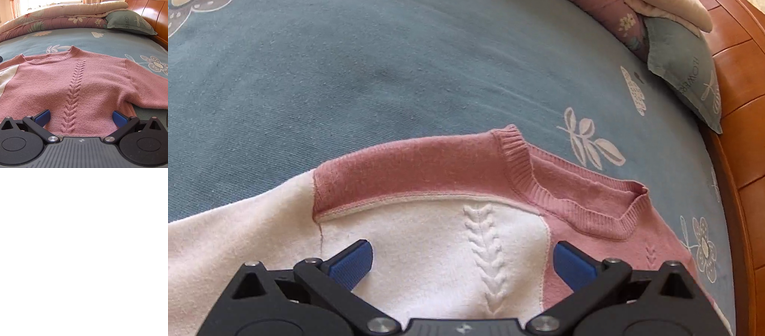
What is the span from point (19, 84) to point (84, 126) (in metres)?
0.177

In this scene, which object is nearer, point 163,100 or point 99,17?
point 163,100

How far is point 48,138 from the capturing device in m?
0.055

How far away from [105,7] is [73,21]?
30.5 cm

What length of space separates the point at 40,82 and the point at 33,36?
55.1cm

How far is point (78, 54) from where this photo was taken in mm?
289

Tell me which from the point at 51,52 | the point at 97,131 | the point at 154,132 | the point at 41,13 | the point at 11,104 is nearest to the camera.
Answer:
the point at 154,132

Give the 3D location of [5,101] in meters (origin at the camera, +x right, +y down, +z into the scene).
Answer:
(-0.170, 0.035, 0.153)

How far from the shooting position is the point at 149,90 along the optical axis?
0.557 feet

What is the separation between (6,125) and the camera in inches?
2.44

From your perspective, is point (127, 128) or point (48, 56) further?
point (48, 56)

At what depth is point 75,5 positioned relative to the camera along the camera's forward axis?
60.8 cm

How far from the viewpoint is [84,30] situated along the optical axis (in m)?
0.609

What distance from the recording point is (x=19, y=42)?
0.474 m

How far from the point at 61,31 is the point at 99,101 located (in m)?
0.634

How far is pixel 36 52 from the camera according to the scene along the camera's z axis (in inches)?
13.42

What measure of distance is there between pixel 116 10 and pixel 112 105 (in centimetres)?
85.9

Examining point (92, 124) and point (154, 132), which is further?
point (92, 124)

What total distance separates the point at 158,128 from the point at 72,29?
77.6 cm

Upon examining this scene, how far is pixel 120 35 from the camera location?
545 mm

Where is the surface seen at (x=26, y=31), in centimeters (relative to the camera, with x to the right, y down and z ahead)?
(-52.4, -48.8, 67.1)

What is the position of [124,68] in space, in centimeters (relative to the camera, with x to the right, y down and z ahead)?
(10.4, -4.1, 23.1)

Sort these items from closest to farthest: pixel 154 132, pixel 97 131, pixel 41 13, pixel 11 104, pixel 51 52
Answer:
pixel 154 132 → pixel 97 131 → pixel 11 104 → pixel 51 52 → pixel 41 13
